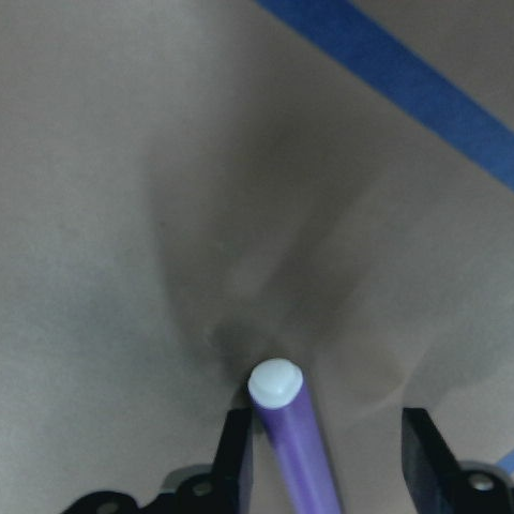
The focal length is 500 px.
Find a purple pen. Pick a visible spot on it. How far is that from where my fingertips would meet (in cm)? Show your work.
Where the fingertips would meet: at (326, 437), depth ≈ 16.0 cm
Purple pen: at (278, 390), depth ≈ 13.3 cm
Ahead = object depth − fingertip depth = 13.3 − 16.0 = -2.7 cm
Right of the fingertips ≈ -1.5 cm
Down from the fingertips ≈ -2.2 cm
Straight-line distance = √(ahead² + right² + down²) = √((-2.7)² + (-1.5)² + (-2.2)²) = 3.8 cm
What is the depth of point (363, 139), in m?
0.11
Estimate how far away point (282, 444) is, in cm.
14.2
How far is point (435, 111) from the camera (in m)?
0.11
